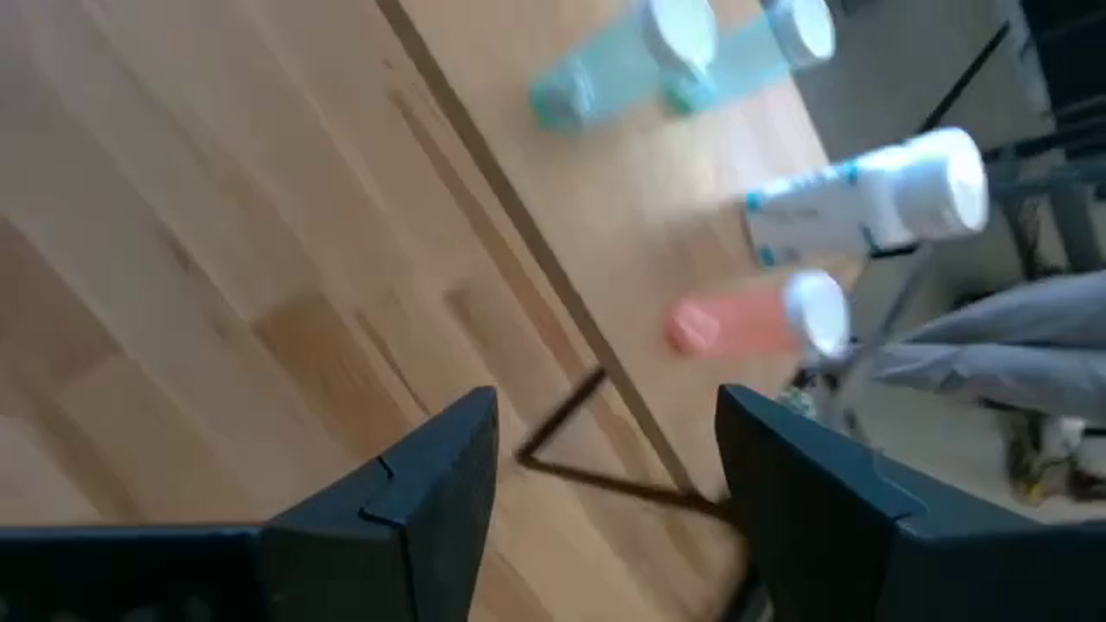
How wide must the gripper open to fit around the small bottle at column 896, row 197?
38 millimeters
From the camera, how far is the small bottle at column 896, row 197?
208 millimeters
